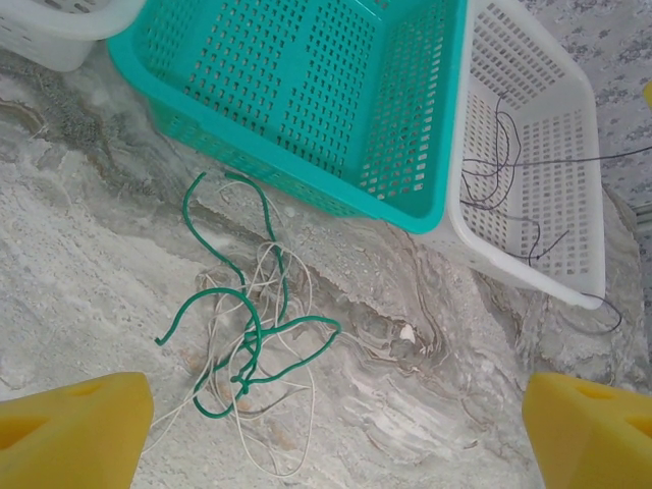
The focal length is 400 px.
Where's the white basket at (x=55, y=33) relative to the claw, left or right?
left
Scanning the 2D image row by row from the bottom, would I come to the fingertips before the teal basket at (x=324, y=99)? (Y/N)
Y
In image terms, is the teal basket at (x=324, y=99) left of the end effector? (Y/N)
Y
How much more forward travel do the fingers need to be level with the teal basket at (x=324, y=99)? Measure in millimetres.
378 millimetres
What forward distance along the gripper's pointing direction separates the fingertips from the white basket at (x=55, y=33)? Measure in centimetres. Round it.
16 centimetres
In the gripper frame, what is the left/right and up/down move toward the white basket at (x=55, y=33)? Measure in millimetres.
left by 143 millimetres, then up by 82 millimetres
